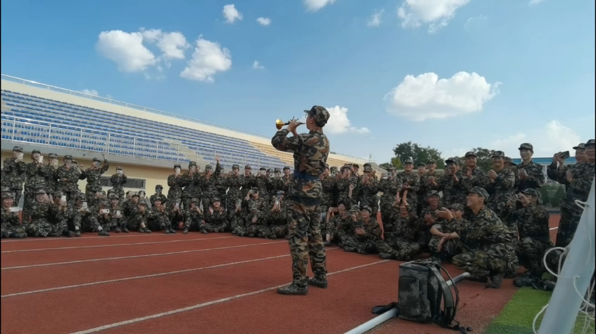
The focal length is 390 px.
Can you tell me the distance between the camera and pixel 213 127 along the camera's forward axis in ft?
100

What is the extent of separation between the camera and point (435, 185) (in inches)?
344

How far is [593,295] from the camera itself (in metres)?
3.14

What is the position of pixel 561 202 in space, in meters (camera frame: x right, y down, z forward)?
(4.60, 0.61, 6.78)

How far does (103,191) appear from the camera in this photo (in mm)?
12133

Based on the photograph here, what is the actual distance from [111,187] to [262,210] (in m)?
8.68

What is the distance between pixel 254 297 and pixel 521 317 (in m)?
2.99

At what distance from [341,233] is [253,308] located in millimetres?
5272

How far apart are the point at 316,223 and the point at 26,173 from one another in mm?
8741

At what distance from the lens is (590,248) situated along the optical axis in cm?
242

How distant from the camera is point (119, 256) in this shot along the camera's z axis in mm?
7160

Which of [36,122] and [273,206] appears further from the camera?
[36,122]

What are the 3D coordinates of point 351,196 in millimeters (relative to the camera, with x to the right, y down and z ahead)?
(1452, 808, 10469)

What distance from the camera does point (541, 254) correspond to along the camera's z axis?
6133 mm

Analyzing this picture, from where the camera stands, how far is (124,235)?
10.6m

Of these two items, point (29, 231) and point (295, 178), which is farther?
point (29, 231)

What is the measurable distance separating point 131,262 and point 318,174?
12.4ft

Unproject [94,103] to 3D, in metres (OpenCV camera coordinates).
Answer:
(-12.10, -3.76, 23.09)

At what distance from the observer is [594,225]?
233 cm

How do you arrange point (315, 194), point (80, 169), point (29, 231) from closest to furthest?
point (315, 194) < point (29, 231) < point (80, 169)

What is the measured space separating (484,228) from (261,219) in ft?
22.2

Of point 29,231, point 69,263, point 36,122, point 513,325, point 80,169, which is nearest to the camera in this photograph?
point 513,325

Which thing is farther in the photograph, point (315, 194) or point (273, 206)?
point (273, 206)
